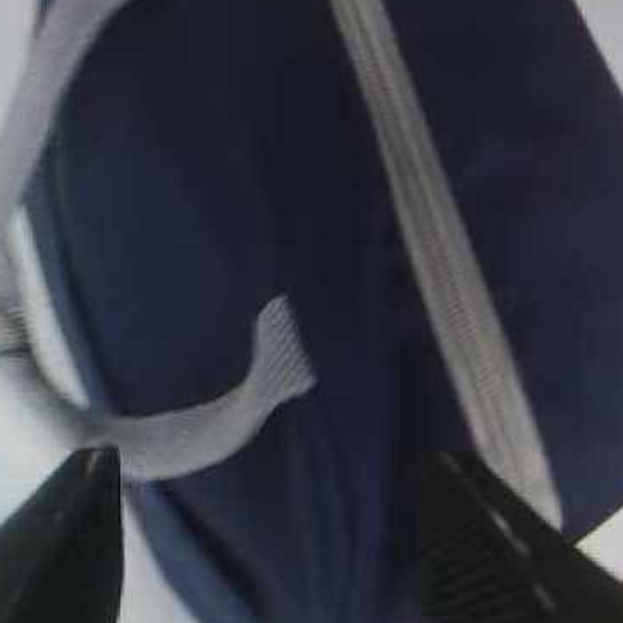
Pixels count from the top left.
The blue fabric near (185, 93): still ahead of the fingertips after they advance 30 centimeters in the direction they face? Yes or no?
No.
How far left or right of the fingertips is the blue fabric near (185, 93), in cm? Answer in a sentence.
The TCP must translate sideways to align with the blue fabric near (185, 93), by 2.1 centimeters left.
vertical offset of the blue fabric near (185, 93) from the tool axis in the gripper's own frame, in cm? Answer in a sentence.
For the arm to point straight at the blue fabric near (185, 93), its up/down shift in gripper coordinates is 4.2 centimeters up.
